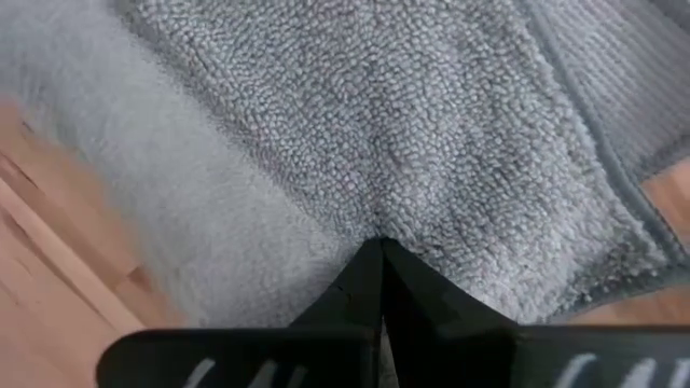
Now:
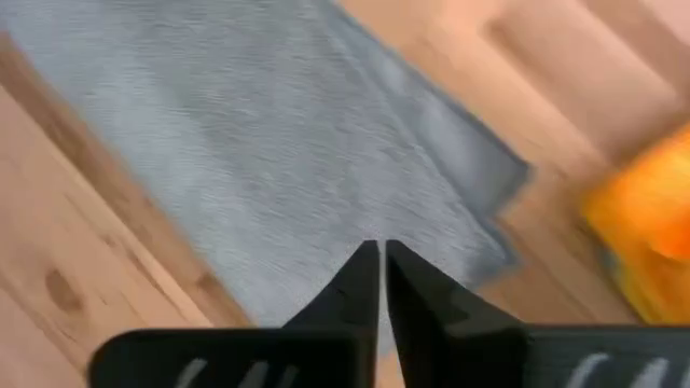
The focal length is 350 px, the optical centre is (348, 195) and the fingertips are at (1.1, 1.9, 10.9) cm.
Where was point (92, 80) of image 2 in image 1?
out of view
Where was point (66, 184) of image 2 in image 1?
out of view
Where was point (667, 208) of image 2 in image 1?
out of view
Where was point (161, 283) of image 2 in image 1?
[68, 274]
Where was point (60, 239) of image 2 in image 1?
out of view
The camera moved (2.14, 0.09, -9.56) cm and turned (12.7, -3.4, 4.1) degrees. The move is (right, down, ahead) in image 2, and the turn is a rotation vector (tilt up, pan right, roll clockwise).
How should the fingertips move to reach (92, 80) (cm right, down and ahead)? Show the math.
Same point in image 1: out of view, so can't triangulate
Depth by eye ≈ 21.4 cm
Right of the camera ≈ -15.9 cm
Down from the camera ≈ -7.1 cm
Offset = (right, down, depth) - fingertips = (-15.9, -7.1, 21.4) - (1.1, 1.9, 10.9) = (-17.0, -9.0, 10.5) cm
Is that point where the fingertips would close? no
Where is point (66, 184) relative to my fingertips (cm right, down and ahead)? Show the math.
Same point in image 1: out of view, so can't triangulate
Depth by eye ≈ 22.0 cm
Right of the camera ≈ -18.0 cm
Down from the camera ≈ -0.7 cm
Offset = (right, down, depth) - fingertips = (-18.0, -0.7, 22.0) - (1.1, 1.9, 10.9) = (-19.1, -2.6, 11.1) cm
Is that point where the fingertips would close? no
